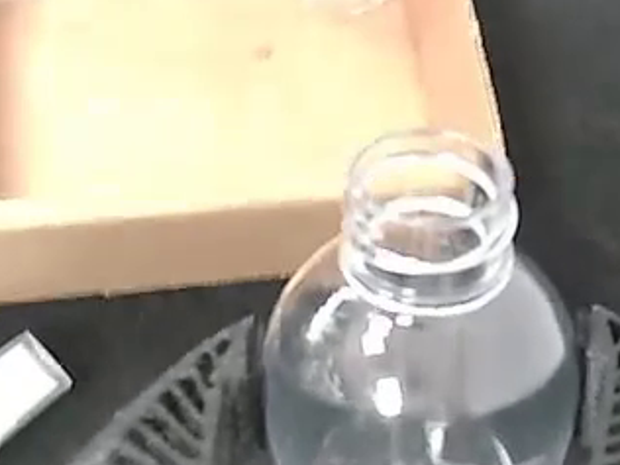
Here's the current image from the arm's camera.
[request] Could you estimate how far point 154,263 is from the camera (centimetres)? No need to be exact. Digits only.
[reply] 24
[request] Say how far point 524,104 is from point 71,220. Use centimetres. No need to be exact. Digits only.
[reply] 15
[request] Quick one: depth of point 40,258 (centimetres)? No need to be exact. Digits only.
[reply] 23
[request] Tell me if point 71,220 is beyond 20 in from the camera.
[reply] no
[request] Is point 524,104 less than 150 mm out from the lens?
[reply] no
